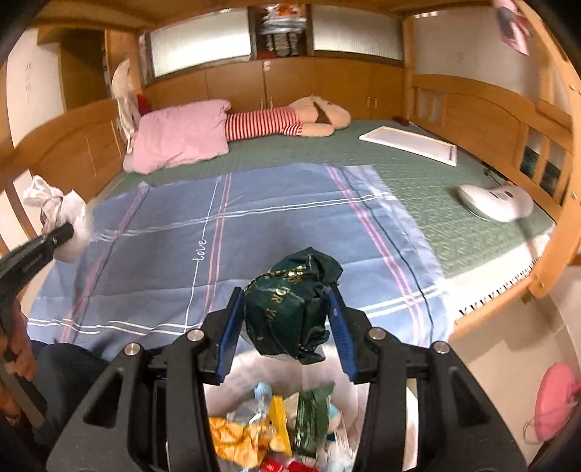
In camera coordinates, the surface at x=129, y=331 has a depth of 29 cm.
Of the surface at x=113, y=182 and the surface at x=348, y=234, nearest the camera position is the surface at x=348, y=234.
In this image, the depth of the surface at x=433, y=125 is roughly 113 cm.
